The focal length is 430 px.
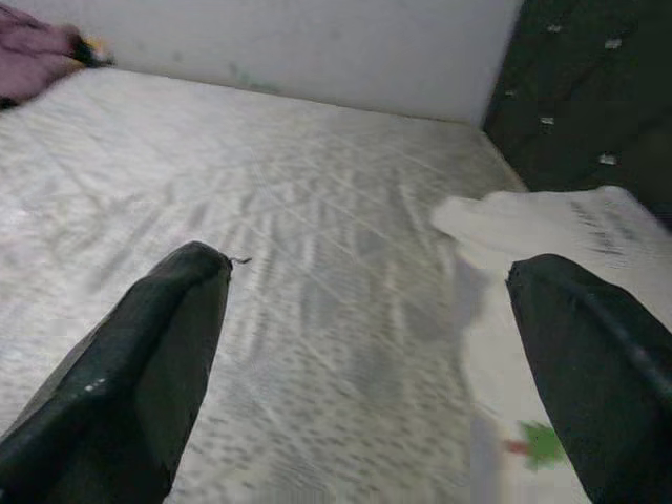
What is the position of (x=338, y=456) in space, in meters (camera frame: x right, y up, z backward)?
(-0.001, -0.219, -0.445)

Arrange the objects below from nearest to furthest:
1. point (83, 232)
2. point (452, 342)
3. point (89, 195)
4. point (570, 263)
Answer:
1. point (570, 263)
2. point (452, 342)
3. point (83, 232)
4. point (89, 195)

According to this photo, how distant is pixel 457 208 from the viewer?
733 mm

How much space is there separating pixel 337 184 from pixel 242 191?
0.22 m

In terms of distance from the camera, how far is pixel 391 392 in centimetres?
52.4

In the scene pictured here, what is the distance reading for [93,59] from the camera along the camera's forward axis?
1363mm

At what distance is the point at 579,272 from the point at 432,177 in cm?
101.1

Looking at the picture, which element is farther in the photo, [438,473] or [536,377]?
[438,473]

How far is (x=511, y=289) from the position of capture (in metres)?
0.11

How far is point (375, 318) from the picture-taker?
2.049 ft

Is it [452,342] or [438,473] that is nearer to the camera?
[438,473]

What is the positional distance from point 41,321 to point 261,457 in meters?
0.33

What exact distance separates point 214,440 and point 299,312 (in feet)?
0.70

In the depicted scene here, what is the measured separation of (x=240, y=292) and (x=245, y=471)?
262 mm

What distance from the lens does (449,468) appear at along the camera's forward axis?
45.6 cm

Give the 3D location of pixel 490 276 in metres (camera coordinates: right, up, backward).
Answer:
(0.196, -0.039, -0.553)

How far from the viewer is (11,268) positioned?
0.59m

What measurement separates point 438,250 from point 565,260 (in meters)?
0.72

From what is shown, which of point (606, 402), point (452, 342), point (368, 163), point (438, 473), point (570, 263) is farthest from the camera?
point (368, 163)

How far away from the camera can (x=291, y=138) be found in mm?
1145

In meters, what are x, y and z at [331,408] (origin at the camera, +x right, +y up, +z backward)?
(-0.009, -0.186, -0.490)

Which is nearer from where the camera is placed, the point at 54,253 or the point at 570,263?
the point at 570,263

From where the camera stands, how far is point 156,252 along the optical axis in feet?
2.18
